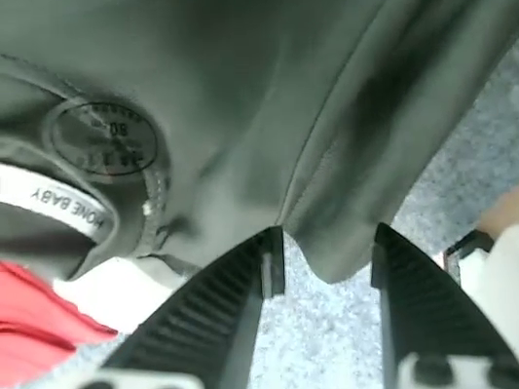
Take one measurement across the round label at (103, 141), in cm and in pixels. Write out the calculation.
Physical span ≈ 2.3 cm
Opposite edges: (84, 171), (126, 108)
Span in the image = sqrt((126 - 84)^2 + (171 - 108)^2) = 76 px
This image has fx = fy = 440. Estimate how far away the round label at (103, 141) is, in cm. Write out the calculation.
Distance from the camera = focal length * physical span / span in the image = 440 * 2.3 / 76 = 13.3 cm
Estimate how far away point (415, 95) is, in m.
0.14
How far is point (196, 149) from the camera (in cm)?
15.4
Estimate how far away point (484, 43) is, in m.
0.13
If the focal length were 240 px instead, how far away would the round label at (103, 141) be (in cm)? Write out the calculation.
Distance from the camera = focal length * physical span / span in the image = 240 * 2.3 / 76 = 7.3 cm
